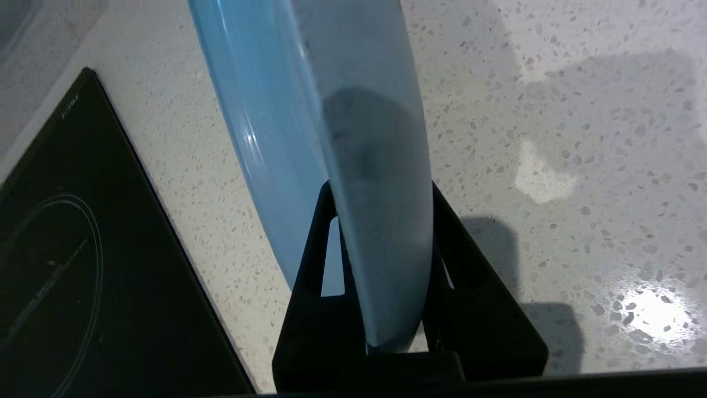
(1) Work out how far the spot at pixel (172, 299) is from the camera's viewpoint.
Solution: 26.4 centimeters
